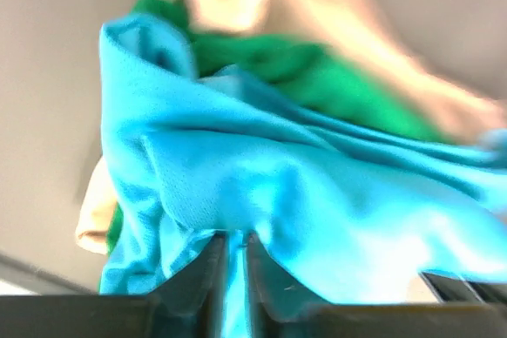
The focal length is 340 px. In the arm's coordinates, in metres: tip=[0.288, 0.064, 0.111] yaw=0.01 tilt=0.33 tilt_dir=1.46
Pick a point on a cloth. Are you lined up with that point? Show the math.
Cloth: at (359, 209)
Where the gripper would land: (234, 238)
Offset right in the picture ≈ 0.055 m
Offset up in the picture ≈ 0.010 m
Picture right, in the arm's axes = (cos(yaw), sin(yaw)) = (cos(0.01), sin(0.01)) = (1.000, 0.010)
Picture up, in the arm's axes = (-sin(yaw), cos(yaw)) = (-0.010, 1.000)
Move = offset right × picture right + offset up × picture up = 0.055 × (1.000, 0.010) + 0.010 × (-0.010, 1.000) = (0.055, 0.011) m
Target = tip + move = (0.288, 0.064) + (0.055, 0.011) = (0.343, 0.075) m
Length of the move = √(0.055² + 0.011²) = 0.056 m
Lined up (within 0.02 m)? 0.056 ≥ 0.02, so no
